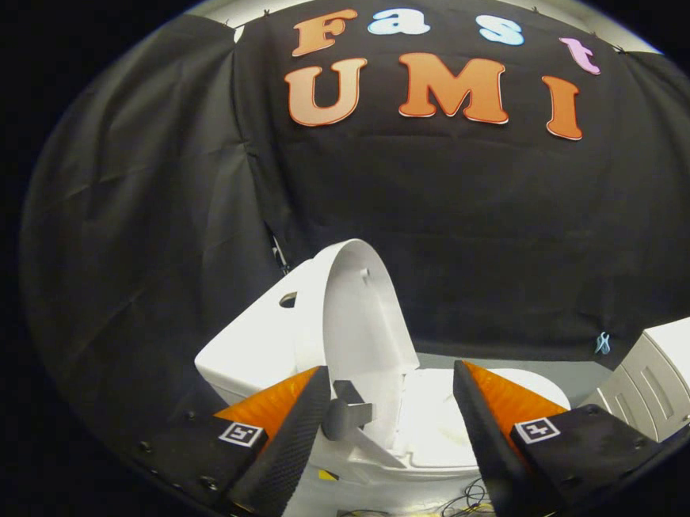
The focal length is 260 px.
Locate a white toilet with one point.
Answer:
(258, 351)

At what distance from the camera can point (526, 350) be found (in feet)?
3.467

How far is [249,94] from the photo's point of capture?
87.1 centimetres

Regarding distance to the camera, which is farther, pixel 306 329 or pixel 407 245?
pixel 407 245

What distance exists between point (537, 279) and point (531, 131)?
0.735 m

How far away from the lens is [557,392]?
38.7 cm

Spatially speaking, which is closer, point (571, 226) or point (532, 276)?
point (571, 226)

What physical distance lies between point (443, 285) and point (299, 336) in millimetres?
966

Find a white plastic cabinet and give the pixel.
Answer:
[671, 376]

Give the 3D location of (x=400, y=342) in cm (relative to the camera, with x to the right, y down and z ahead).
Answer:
(12.7, 23.2, 57.2)

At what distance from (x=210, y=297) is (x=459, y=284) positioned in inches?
43.74

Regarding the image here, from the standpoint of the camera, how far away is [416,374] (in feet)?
1.901

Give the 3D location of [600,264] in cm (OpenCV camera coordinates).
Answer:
(114.5, 2.7, 71.6)

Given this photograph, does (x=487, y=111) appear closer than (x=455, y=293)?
Yes

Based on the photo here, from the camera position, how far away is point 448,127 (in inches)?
29.18

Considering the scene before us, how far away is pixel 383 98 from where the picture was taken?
75.8 cm

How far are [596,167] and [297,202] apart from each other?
1315 mm

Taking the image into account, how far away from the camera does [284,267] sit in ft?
4.135

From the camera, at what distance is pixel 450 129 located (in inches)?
29.26
